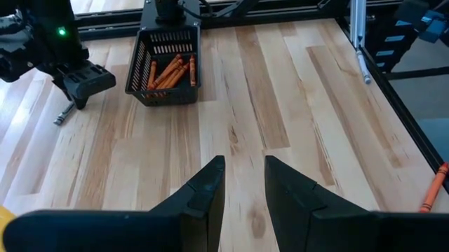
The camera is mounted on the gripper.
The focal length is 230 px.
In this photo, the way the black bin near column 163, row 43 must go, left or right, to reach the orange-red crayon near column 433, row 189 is right.
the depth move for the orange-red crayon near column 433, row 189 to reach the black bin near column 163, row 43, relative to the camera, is farther
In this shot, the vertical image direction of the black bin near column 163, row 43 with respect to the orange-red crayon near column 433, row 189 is up.
